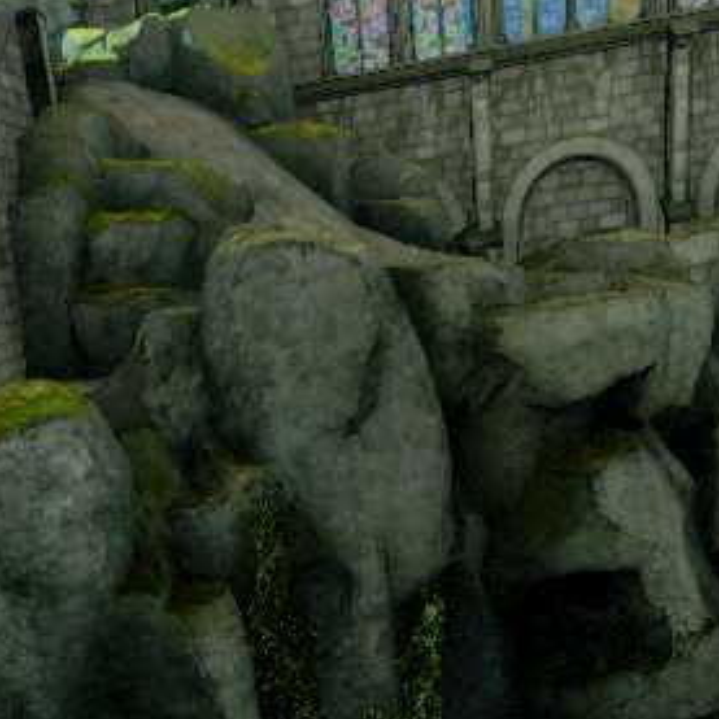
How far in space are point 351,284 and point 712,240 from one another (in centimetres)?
692

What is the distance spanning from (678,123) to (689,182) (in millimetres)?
1547

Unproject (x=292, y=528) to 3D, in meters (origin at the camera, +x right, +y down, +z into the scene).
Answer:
(-0.95, 2.31, 11.07)

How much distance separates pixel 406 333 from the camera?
11.4 m

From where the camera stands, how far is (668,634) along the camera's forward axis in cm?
1152

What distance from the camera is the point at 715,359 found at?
1531cm

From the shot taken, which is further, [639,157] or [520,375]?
[639,157]

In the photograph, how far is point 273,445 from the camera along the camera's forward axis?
35.7ft

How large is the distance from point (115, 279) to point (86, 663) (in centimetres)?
853

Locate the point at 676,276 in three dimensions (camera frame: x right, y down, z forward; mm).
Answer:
(4663, -1115, 14426)

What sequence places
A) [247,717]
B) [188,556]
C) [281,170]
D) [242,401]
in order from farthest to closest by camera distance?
[281,170] > [242,401] > [188,556] > [247,717]

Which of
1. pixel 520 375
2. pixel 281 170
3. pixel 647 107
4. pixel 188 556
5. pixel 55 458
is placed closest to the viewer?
pixel 55 458

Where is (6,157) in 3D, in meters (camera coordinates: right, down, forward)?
(-6.90, -3.90, 15.88)

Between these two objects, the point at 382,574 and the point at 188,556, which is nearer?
the point at 188,556

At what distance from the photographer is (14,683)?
8.38 m

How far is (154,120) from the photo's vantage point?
18.8 meters

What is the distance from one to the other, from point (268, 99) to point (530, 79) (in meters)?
7.26

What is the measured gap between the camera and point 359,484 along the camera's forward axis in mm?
11125

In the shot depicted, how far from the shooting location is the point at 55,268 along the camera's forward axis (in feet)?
51.1

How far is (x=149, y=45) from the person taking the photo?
20570 mm

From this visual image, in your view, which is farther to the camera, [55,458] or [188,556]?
[188,556]

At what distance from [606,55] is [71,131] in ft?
49.1

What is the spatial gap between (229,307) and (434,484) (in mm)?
3615
